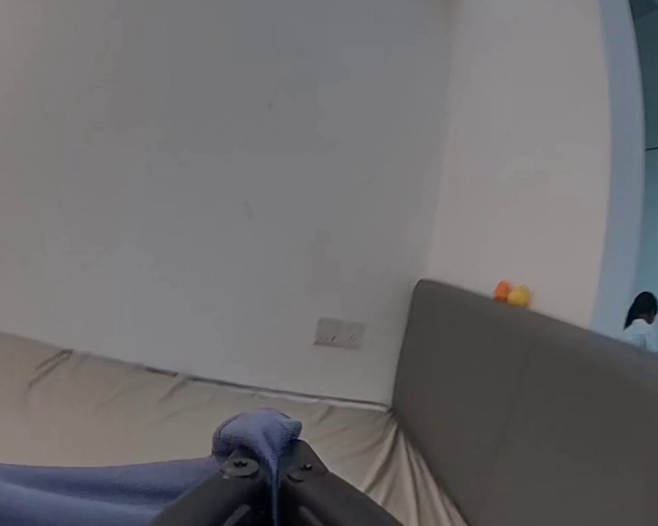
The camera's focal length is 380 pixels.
Estimate the distance from the camera to pixel 378,252. (in meters) Just the number.
1.38

Estimate the distance from the camera to pixel 54,366. (in meters) Just the number.
1.06

Estimate the distance from the camera to pixel 193,196. (in meters) Just the number.
1.28

Estimate the distance from the camera to pixel 256,29. (in meters) Just the number.
1.29

Estimate the distance from the camera to pixel 385,105. (in meters) Just the number.
1.37

Estimate the distance from the camera to pixel 234,105. (in meters) Just the number.
1.29

Looking at this photo, what's the depth of pixel 564,357 in meters? Just the number.
0.57

